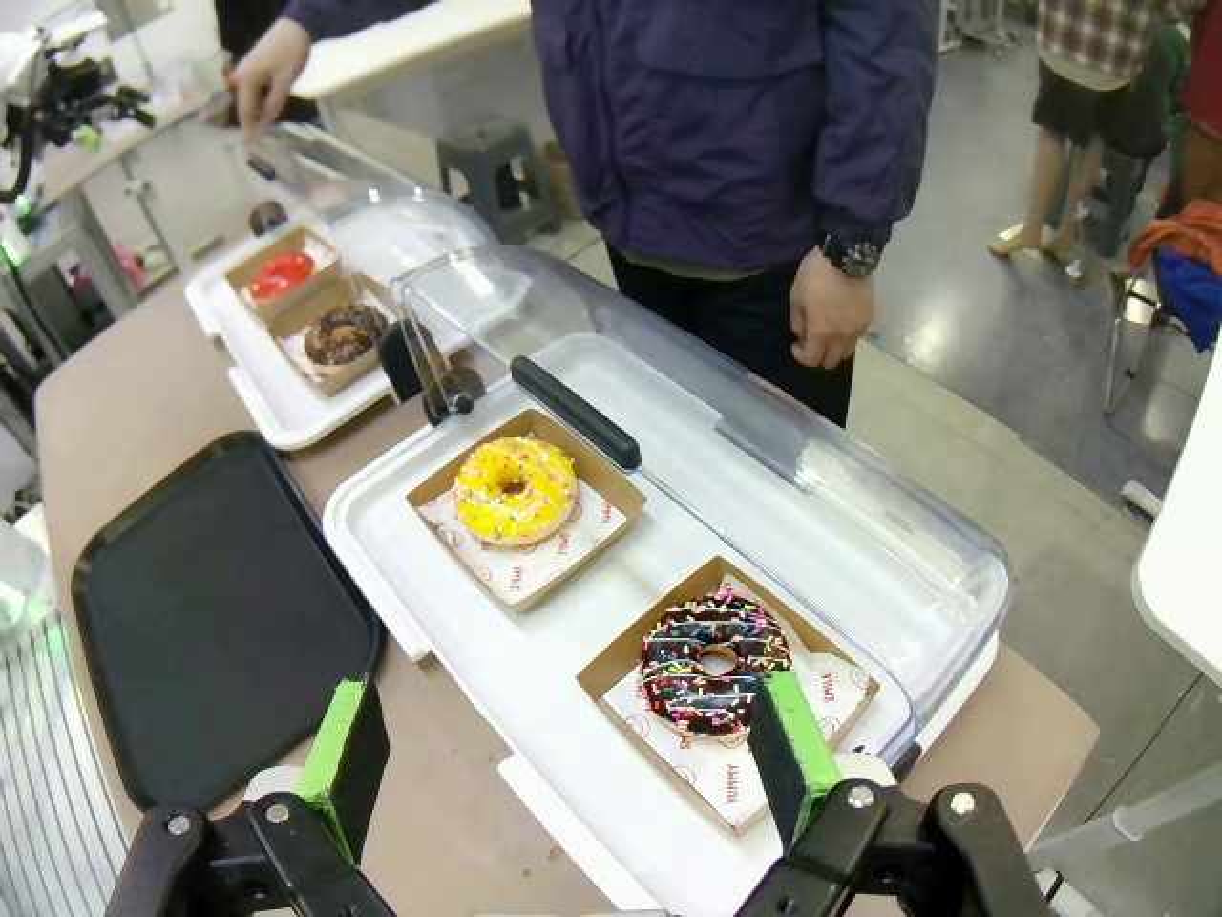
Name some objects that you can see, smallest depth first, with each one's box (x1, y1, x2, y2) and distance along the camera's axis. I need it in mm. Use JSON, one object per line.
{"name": "chocolate sprinkle donut", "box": [640, 590, 792, 736], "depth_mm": 398}
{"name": "brown cardboard box", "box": [579, 556, 880, 835], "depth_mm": 433}
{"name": "white tray", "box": [323, 334, 915, 915], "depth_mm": 455}
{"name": "clear plastic lid", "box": [391, 246, 1012, 760], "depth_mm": 457}
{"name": "black tray", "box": [73, 434, 382, 808], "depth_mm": 511}
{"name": "yellow frosted donut", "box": [454, 437, 577, 546], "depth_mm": 526}
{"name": "brown cardboard box", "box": [407, 409, 645, 611], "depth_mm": 534}
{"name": "black wristwatch", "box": [817, 233, 882, 279], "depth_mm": 555}
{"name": "clear plastic lid", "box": [250, 124, 495, 287], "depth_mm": 562}
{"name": "white tray", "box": [185, 235, 470, 451], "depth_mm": 647}
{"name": "brown chocolate donut", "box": [306, 304, 388, 367], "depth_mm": 677}
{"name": "brown cardboard box", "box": [267, 277, 378, 397], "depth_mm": 727}
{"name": "red frosted donut", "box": [248, 252, 315, 300], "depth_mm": 772}
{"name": "brown cardboard box", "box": [225, 227, 342, 323], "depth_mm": 846}
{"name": "gray plastic stool", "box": [1050, 147, 1148, 258], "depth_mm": 1936}
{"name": "gray plastic stool", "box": [437, 120, 561, 245], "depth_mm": 2116}

